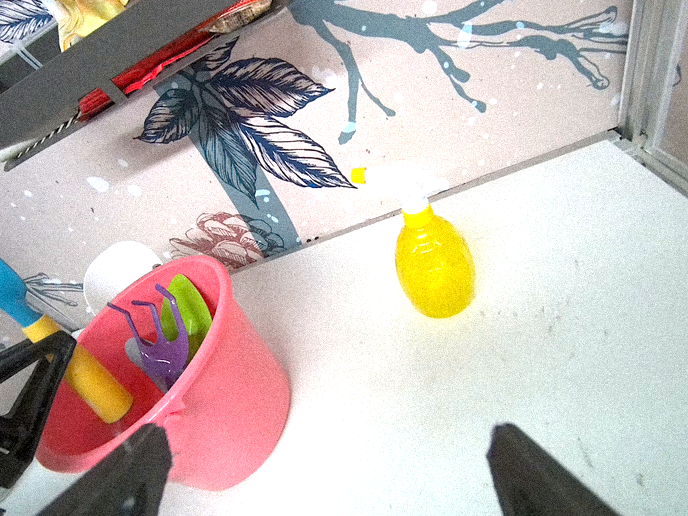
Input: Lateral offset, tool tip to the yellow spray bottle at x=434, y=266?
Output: Right 11.0cm
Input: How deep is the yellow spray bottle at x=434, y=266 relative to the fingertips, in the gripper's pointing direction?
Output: 24.9cm
